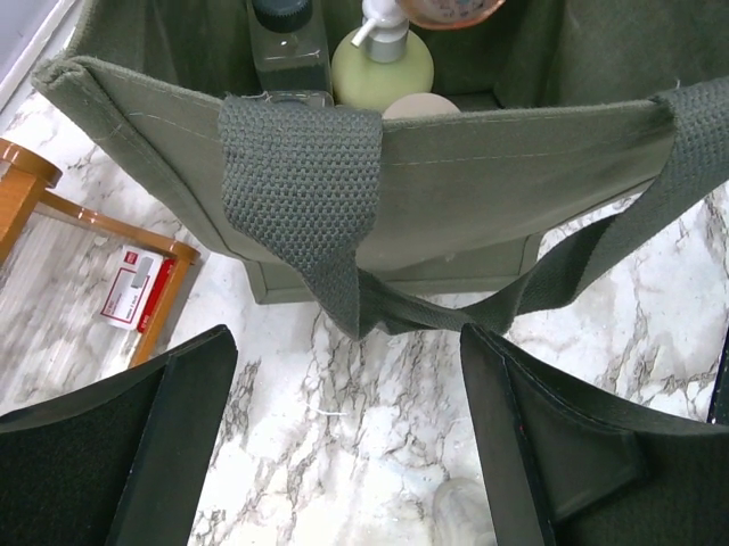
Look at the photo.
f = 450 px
- Distance to the spot at pixel [185, 243] exceeds distance to the spot at pixel [500, 365] by how much? Answer in centimeters. A rough figure will do.
- approx. 26 cm
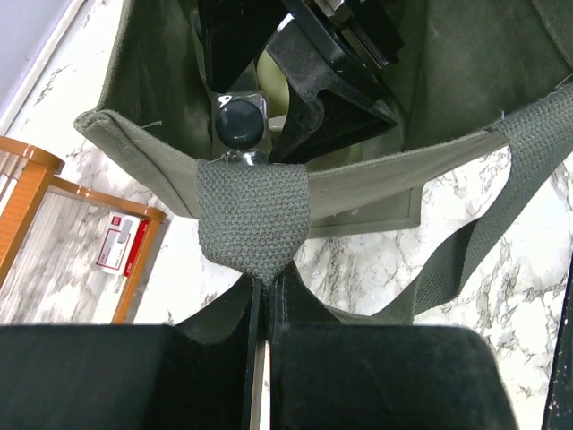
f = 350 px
- Distance to the spot at pixel [500, 218] exceeds distance to the spot at pixel [333, 353] by how much? Answer in centimeters. A rough figure will do.
- approx. 13 cm
